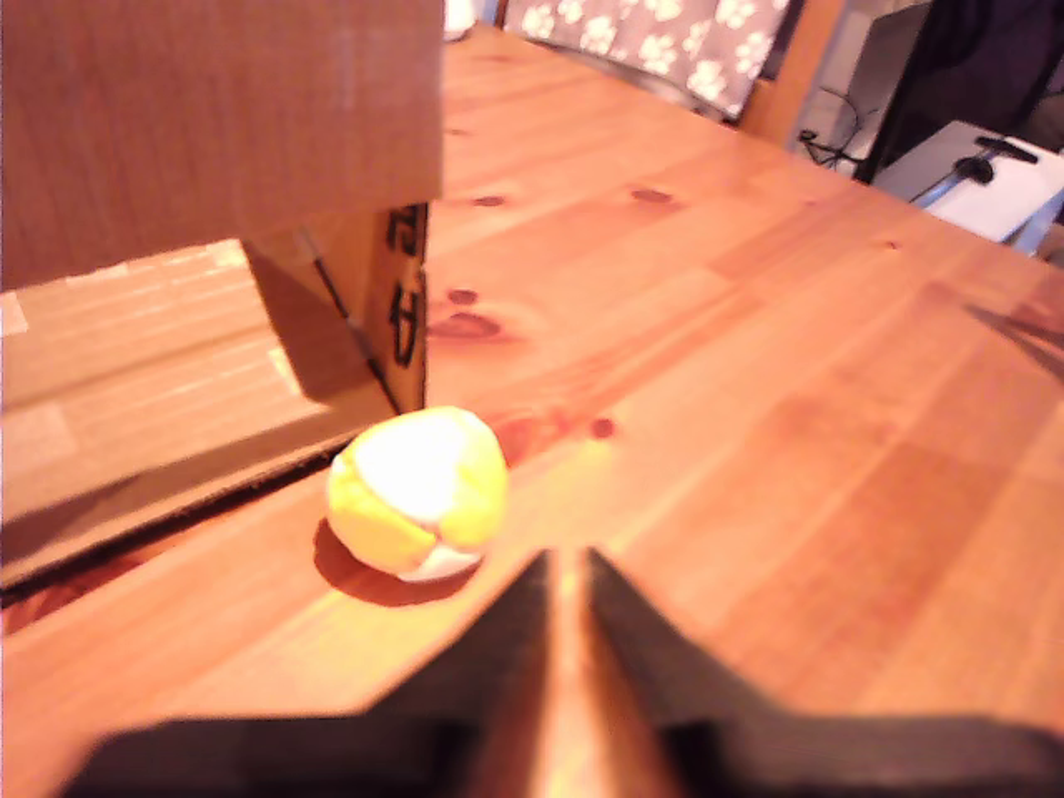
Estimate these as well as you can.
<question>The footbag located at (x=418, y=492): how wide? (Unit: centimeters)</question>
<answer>About 5.8 centimetres</answer>
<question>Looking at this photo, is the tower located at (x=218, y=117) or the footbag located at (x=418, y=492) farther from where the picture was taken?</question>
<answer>The footbag</answer>
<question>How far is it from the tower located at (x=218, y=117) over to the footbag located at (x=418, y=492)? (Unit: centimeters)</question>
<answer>About 11.1 centimetres</answer>
